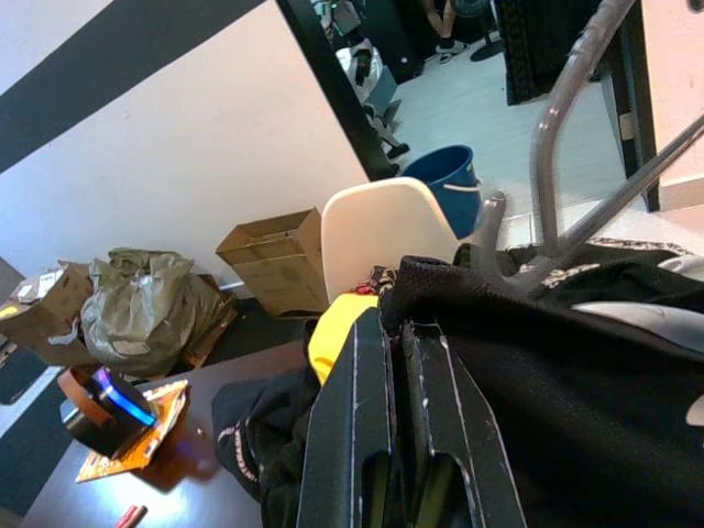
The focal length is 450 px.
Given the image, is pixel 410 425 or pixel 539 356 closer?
pixel 410 425

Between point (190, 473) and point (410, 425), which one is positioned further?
point (190, 473)

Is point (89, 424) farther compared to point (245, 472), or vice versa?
point (89, 424)

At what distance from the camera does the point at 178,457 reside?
53.0 centimetres

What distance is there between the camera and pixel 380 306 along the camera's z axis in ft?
0.304

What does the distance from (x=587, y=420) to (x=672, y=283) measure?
0.264m

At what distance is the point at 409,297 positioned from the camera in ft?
0.288

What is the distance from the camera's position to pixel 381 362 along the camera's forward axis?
0.250 ft

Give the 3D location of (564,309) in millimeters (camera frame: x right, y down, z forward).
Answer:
(48, 11, 101)

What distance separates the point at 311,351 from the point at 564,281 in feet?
0.661

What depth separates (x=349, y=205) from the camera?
82.2 cm

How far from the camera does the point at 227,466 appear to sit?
1.180ft

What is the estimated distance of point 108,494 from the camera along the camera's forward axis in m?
0.537

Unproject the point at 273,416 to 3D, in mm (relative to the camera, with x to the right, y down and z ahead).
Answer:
(-63, 120, 343)

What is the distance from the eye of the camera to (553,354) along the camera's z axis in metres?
0.102

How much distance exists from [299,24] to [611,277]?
1335 mm

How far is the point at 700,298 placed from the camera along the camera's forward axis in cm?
27.9

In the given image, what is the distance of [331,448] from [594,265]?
0.339 m

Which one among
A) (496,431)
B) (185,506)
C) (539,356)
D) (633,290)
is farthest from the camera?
(185,506)

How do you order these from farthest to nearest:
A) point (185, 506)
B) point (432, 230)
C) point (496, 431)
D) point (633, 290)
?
point (432, 230)
point (185, 506)
point (633, 290)
point (496, 431)

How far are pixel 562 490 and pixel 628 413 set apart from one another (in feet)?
0.079

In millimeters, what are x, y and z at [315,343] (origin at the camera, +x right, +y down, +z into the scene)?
(-30, 63, 344)
